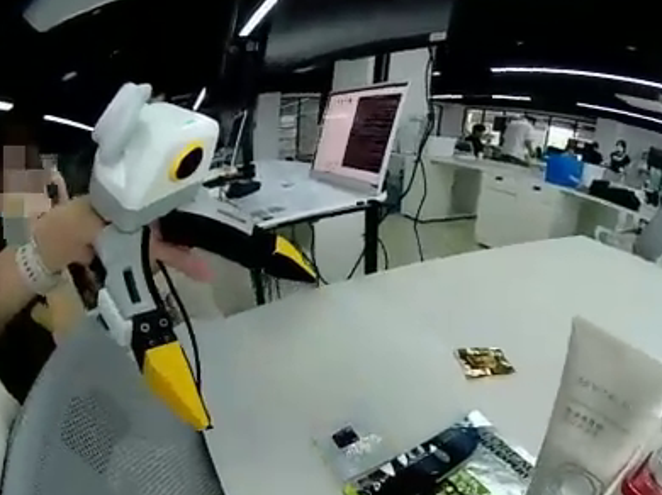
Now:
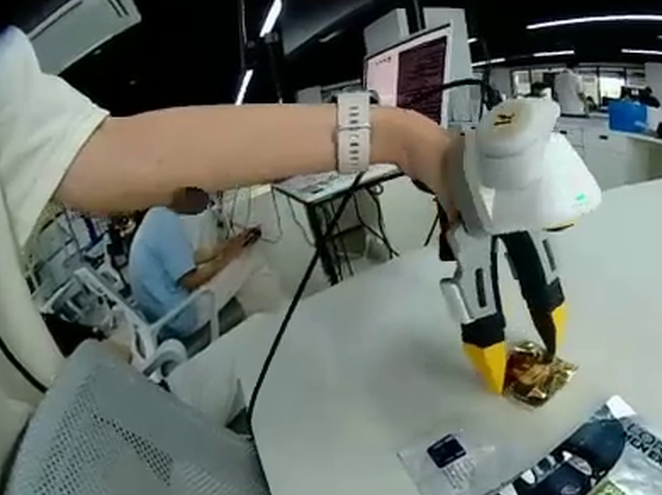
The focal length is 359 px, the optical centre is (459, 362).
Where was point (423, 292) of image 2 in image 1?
[342, 316]
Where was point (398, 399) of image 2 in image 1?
[313, 398]
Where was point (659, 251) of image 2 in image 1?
[546, 303]
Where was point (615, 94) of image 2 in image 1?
[562, 145]
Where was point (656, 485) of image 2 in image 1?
[498, 474]
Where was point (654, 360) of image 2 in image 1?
[515, 388]
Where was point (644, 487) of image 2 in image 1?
[488, 474]
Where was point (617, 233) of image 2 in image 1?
[513, 284]
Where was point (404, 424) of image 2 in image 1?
[316, 416]
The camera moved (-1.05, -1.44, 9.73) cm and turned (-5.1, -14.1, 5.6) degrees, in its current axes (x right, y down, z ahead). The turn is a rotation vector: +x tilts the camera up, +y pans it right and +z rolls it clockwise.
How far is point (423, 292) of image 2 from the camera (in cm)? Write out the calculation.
Same point in image 1: (342, 316)
Lens distortion: small
With the camera's turn undone = (342, 316) rotated by (5.1, 14.1, -5.6) degrees = (428, 293)
Disparity in x = 428 − 423 = 5 px, too small to triangulate
Depth ≈ 42.1 cm
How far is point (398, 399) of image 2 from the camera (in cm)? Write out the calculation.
Same point in image 1: (313, 398)
Lens distortion: too large to triangulate
Depth ≈ 29.2 cm
